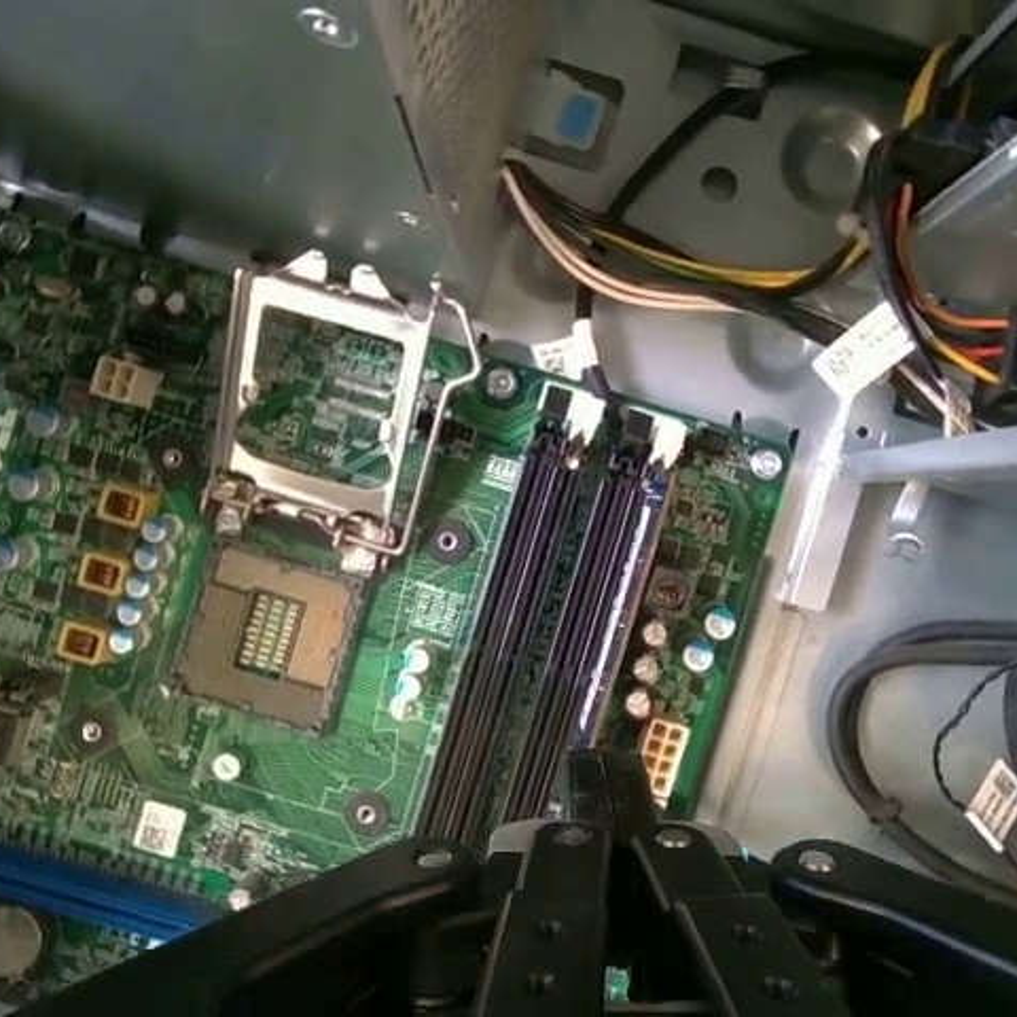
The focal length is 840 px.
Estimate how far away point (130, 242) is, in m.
0.22
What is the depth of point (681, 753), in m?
0.21
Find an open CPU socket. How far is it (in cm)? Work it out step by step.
Pixel: (280, 615)
Endpoints: (195, 615), (344, 659)
Apparent span = √((344 − 195)² + (659 − 615)²) = 155 px
Physical span ≈ 4.0 cm
Distance from the camera = focal length × physical span / apparent span = 840 × 4.0 / 155 = 21.7 cm
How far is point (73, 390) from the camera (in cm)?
21.0
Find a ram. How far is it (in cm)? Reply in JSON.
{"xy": [626, 598], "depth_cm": 19.5}
